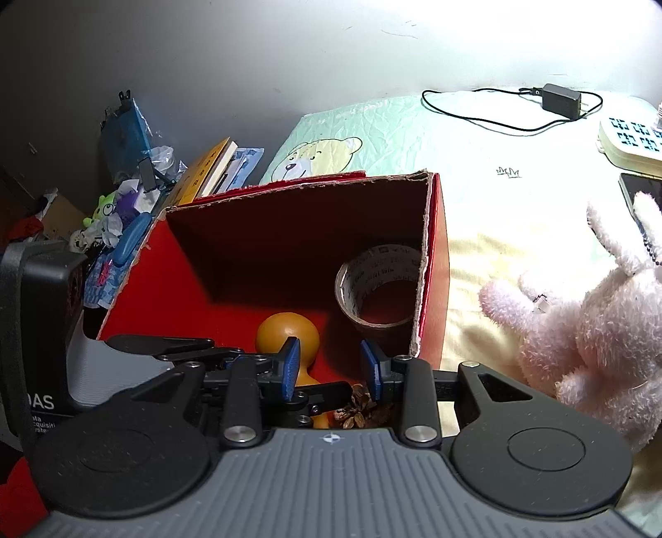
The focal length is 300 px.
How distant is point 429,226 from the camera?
164 mm

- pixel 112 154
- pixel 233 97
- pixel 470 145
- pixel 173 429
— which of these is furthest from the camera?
pixel 112 154

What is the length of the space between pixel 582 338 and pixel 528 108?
17.00 inches

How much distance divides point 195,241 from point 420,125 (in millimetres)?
376

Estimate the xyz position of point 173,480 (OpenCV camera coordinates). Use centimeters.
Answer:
(-2.7, 3.6, 3.8)

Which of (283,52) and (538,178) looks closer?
(538,178)

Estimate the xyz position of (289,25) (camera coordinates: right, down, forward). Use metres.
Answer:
(-0.081, -0.451, 0.437)

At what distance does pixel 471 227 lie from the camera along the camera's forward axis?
304 millimetres

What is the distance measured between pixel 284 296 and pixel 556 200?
33.2 centimetres

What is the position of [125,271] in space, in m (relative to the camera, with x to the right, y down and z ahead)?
(-0.465, 0.005, 0.576)

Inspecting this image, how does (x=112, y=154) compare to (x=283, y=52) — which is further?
(x=112, y=154)

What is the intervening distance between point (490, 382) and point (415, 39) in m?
0.55

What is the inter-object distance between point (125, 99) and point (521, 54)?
930 mm

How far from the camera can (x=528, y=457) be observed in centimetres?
4.3

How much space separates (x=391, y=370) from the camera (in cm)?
9.8

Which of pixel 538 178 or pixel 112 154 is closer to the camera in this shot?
pixel 538 178

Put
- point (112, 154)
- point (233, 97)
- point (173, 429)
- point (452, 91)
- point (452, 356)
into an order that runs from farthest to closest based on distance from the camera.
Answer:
point (112, 154) > point (233, 97) > point (452, 91) > point (452, 356) > point (173, 429)

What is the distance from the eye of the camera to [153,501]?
0.03 metres

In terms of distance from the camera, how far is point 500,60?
388 millimetres

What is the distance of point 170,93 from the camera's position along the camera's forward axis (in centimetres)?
60.7

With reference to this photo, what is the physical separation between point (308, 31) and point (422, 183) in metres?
0.47

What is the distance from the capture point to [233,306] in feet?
1.19

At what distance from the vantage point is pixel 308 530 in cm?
3.3
